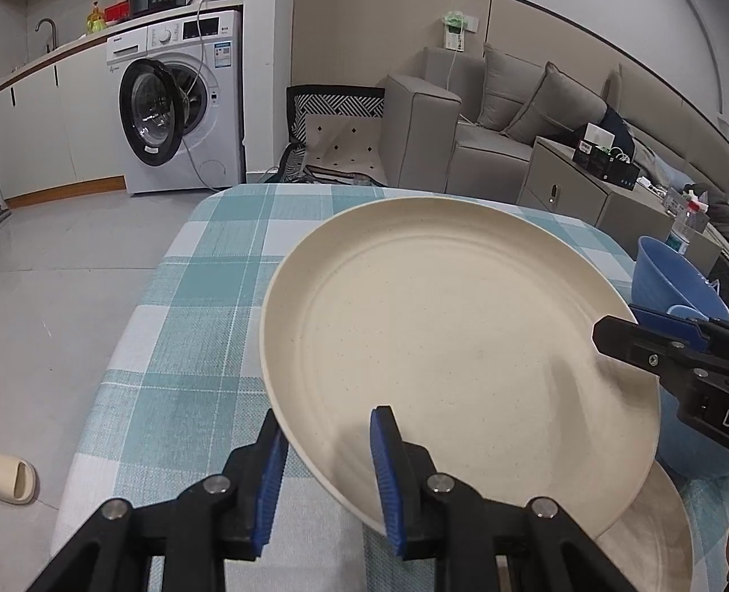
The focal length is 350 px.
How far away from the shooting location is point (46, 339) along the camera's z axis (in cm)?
72.0

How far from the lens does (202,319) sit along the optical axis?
26.1 centimetres

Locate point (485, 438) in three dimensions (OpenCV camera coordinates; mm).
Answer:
(52, 58, 131)

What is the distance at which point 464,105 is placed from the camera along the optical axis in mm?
1602

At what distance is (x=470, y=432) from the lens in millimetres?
132

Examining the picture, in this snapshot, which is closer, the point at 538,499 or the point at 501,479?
the point at 538,499

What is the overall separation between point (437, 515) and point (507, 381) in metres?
0.099

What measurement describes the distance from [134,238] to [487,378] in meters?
1.407

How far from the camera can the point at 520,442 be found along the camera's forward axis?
13.0 centimetres

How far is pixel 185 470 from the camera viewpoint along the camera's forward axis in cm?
16.6

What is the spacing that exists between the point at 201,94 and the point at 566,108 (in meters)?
1.569

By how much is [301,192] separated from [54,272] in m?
1.212

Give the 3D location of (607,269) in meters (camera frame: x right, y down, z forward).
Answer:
(0.367, -0.048, 0.430)

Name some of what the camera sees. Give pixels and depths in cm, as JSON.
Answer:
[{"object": "round cream plastic plate", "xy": [448, 348], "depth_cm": 16.1}, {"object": "checked bench", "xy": [198, 382], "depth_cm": 21.5}]

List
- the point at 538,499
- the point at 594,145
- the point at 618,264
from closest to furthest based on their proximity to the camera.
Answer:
the point at 538,499
the point at 618,264
the point at 594,145

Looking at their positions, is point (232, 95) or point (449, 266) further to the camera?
point (232, 95)

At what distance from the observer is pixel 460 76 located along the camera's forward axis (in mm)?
1509

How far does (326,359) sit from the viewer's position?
0.494 feet
